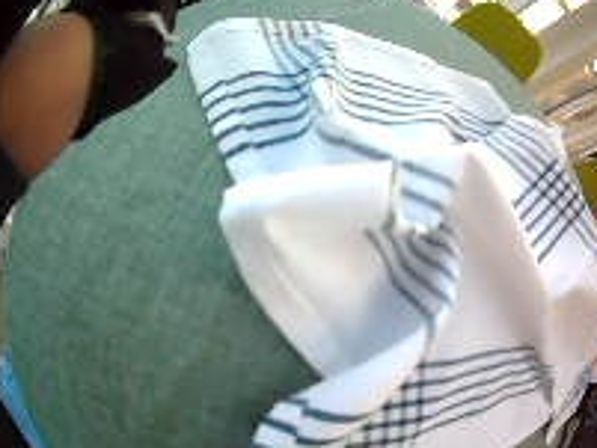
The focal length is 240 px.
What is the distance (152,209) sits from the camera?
10.3 centimetres

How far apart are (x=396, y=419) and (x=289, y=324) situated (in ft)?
0.294

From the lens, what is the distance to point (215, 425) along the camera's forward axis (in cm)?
8.3

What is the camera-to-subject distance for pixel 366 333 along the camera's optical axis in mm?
100

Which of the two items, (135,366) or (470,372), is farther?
(470,372)

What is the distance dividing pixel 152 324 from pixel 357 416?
0.308 ft

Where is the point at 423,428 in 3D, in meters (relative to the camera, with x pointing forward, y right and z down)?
(0.099, 0.073, 0.126)

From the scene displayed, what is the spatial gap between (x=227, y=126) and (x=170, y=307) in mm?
89

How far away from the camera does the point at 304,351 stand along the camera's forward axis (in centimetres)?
9.6

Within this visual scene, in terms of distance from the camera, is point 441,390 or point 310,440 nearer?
point 310,440

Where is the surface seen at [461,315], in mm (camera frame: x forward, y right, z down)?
(121, 101, 57)

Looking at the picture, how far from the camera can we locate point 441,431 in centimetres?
9.9

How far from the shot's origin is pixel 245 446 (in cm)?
8.1

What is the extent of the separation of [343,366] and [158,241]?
0.332ft

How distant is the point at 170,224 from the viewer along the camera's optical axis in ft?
0.339

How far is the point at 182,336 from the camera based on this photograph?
0.304ft

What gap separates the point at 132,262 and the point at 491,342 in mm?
225

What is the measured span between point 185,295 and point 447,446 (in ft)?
0.631

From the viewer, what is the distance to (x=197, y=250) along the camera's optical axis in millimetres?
103

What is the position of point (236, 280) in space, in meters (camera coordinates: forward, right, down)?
(0.104, -0.028, 0.024)

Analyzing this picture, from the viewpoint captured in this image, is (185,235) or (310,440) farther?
(185,235)
